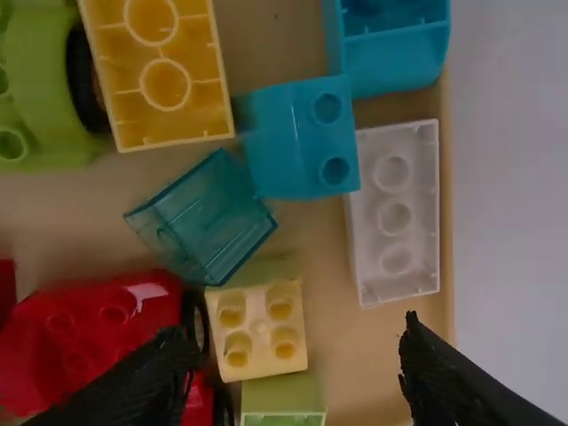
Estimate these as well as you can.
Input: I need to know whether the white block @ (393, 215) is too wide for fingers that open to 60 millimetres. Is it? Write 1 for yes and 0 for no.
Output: 0
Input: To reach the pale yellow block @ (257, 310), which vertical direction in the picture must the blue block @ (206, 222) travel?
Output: down
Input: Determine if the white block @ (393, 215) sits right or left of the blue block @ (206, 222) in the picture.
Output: right
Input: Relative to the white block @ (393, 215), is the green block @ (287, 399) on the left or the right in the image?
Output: left
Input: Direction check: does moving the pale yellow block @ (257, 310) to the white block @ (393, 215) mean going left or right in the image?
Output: right
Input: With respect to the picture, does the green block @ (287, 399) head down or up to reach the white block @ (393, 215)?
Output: up
